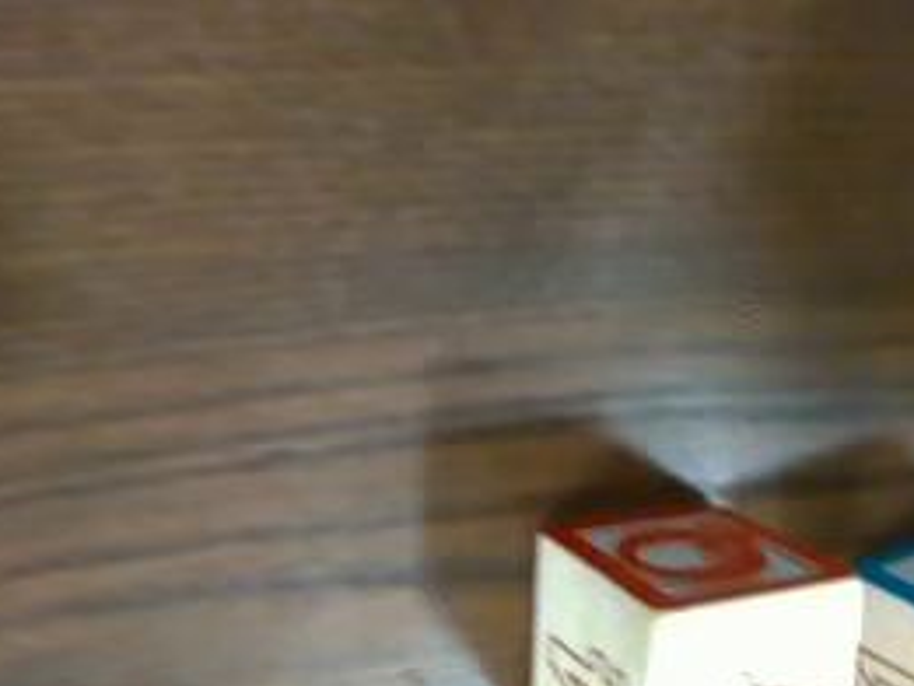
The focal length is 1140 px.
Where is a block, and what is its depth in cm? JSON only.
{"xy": [691, 607], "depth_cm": 12.9}
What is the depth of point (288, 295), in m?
0.133
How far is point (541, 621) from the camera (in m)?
0.153
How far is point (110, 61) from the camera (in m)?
0.121
